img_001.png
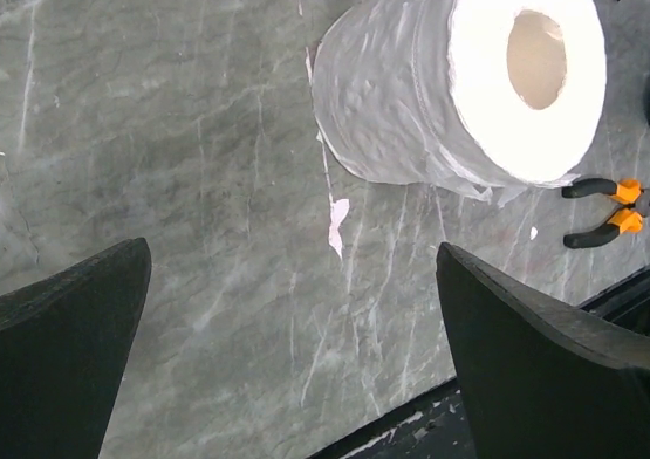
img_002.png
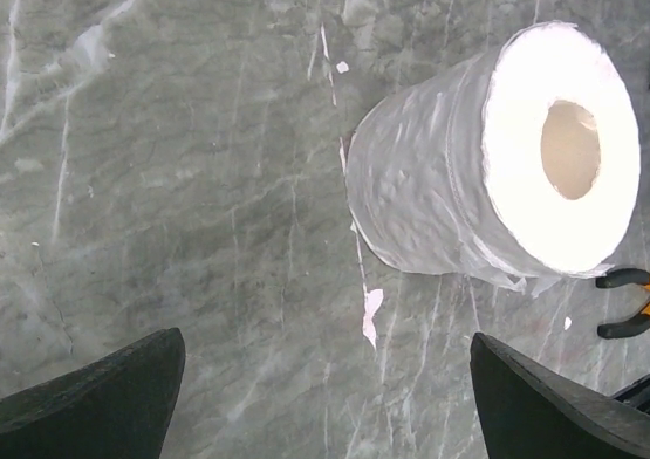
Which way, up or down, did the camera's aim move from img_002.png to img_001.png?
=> down
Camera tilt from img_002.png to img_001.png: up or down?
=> down
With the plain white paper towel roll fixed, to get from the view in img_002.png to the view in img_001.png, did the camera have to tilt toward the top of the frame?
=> no
